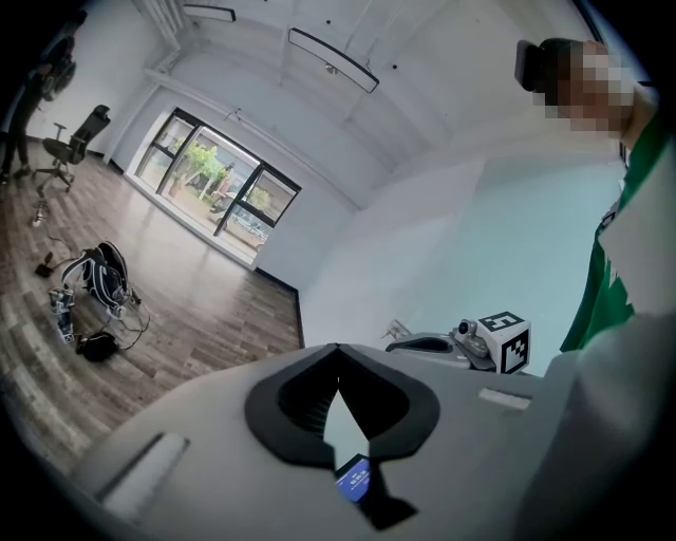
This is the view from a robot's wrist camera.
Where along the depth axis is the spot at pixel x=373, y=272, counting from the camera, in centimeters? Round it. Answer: Around 150 cm.
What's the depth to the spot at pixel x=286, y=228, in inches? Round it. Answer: Roughly 109 in.
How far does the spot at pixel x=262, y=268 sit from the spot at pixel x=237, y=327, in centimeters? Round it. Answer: Roughly 156 cm in a straight line.
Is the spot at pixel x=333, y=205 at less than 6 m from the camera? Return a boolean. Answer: True
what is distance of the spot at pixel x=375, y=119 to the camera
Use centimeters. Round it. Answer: The camera is 222 cm from the spot at pixel x=375, y=119.
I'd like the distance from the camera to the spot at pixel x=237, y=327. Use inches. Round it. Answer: About 56 in from the camera.
